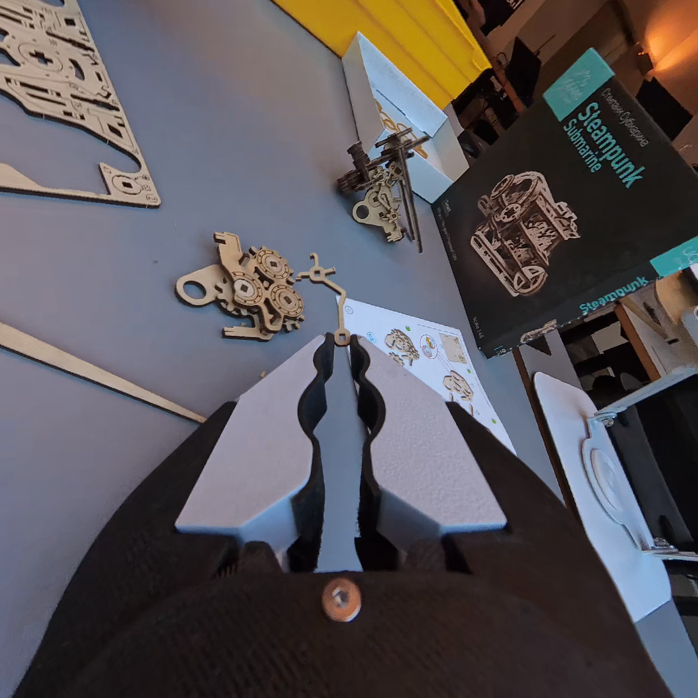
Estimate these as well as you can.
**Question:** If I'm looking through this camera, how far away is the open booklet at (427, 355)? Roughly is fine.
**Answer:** ~25 cm.

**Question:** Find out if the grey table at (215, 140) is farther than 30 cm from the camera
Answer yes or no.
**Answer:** No.

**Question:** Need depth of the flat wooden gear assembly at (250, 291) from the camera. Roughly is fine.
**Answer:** ~16 cm.

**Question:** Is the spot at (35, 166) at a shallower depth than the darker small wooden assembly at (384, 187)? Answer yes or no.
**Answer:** Yes.

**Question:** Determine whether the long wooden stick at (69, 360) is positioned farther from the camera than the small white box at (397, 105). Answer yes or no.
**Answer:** No.

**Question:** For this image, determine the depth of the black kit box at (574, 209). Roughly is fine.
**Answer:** ~27 cm.

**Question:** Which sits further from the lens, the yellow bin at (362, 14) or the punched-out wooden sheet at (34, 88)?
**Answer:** The yellow bin.

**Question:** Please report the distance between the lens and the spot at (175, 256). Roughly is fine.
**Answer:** ~16 cm.

